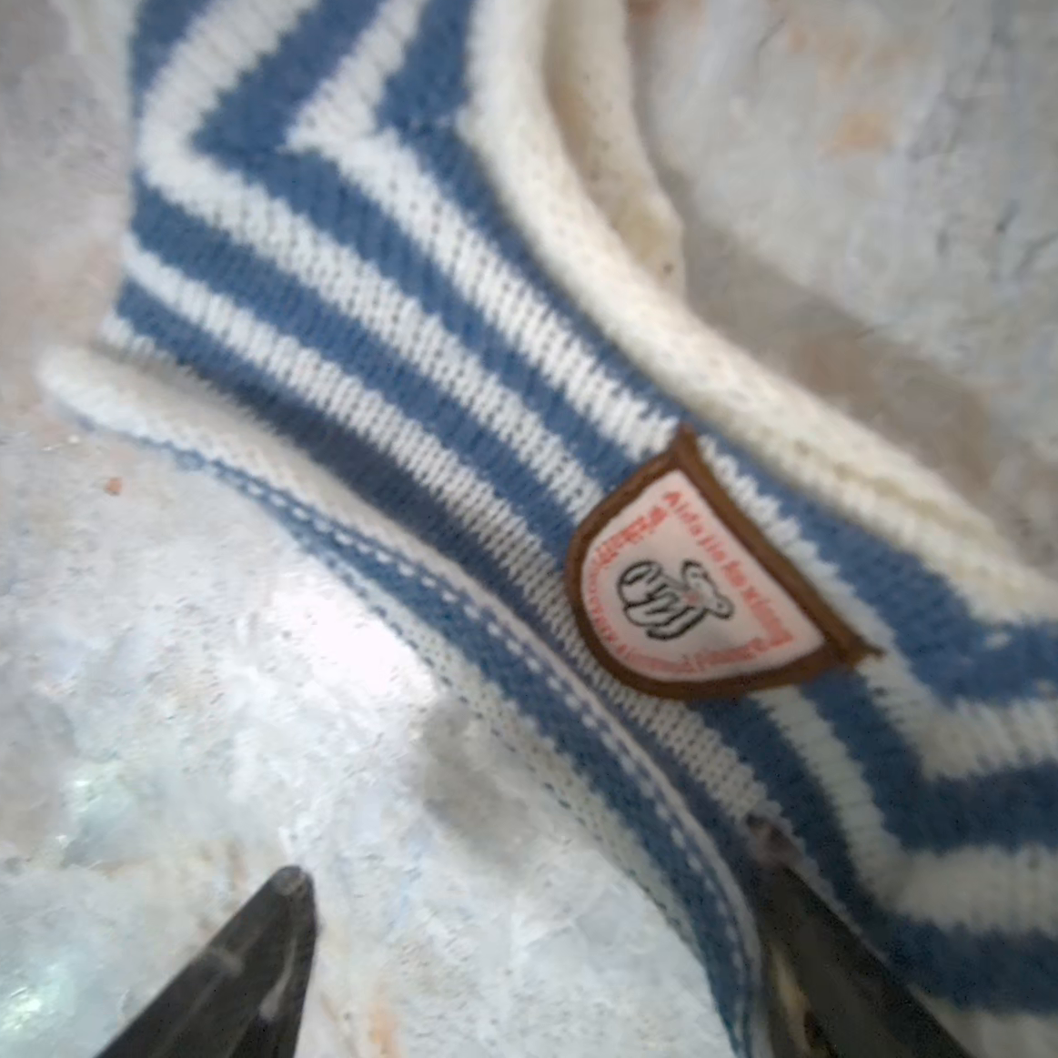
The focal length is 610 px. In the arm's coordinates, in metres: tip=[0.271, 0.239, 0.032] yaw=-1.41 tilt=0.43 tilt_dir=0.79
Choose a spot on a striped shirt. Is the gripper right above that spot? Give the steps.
Striped shirt: pixel (532, 420)
Where the gripper would land: (541, 837)
Gap right in the image ≈ 0.005 m
Gap up in the image ≈ 0.067 m
Image right, in the arm's axes = (cos(yaw), sin(yaw)) = (cos(-1.41), sin(-1.41)) = (0.160, -0.987)
Image up, in the arm's axes = (-sin(yaw), cos(yaw)) = (0.987, 0.160)
Move = gap right · image right + gap up · image up = 0.005 · (0.160, -0.987) + 0.067 · (0.987, 0.160) = (0.067, 0.006) m
New position = tip + move = (0.271, 0.239) + (0.067, 0.006) = (0.338, 0.245) m
Length of the move = √(0.067² + 0.006²) = 0.067 m
Lined up (within 0.02 m)? 0.067 ≥ 0.02, so no
